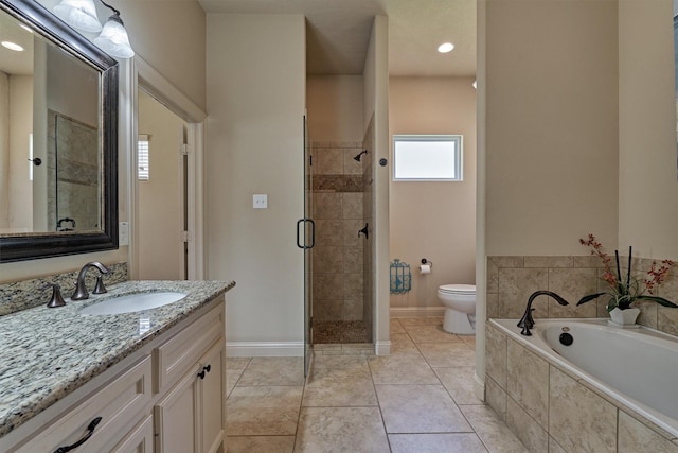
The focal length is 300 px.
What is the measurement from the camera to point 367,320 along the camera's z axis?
2.98 meters

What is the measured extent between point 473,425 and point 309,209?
1.80 meters

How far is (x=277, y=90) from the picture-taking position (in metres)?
2.49

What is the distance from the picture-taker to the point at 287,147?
2498 millimetres

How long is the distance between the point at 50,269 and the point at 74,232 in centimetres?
18

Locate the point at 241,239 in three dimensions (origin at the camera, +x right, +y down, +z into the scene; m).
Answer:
(-0.82, 0.11, 2.50)

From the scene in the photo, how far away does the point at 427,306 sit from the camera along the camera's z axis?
343cm

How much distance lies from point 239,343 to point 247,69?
228 cm

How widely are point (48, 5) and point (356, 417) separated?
91.9 inches

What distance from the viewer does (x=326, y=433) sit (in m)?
1.56

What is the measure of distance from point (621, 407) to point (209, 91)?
3.05 meters

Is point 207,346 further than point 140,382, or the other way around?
point 207,346

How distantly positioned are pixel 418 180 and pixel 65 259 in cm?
306

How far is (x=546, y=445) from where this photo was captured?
1333mm

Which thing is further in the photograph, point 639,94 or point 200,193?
point 200,193

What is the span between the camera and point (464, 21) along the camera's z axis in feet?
8.21

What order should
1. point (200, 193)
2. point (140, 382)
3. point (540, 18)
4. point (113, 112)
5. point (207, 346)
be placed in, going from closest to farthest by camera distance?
point (140, 382) < point (207, 346) < point (113, 112) < point (540, 18) < point (200, 193)

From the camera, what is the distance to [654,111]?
5.34 ft

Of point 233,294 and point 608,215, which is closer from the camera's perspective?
point 608,215

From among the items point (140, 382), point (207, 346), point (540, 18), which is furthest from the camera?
point (540, 18)

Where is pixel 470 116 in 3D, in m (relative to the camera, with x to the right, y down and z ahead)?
(1.51, -1.26, 3.42)

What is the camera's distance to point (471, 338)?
2.83m

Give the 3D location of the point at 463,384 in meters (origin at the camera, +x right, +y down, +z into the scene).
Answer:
(0.84, 1.07, 2.03)
